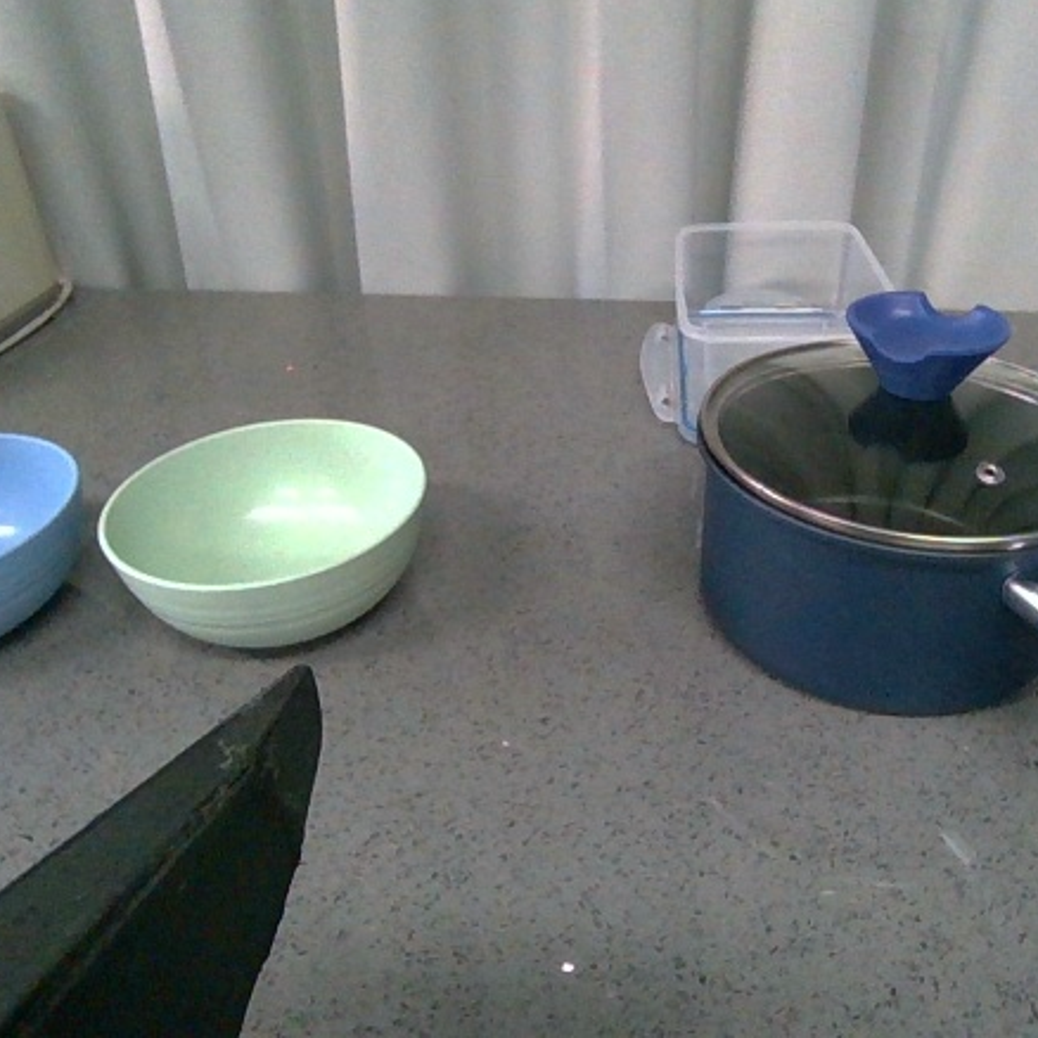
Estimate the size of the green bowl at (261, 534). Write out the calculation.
Actual span ~ 12.8 cm
Edge pixels: (98, 533), (415, 533)
Span in pixels = 415 - 98 = 317 px
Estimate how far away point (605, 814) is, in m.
0.33
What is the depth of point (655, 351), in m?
0.66
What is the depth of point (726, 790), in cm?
34.0
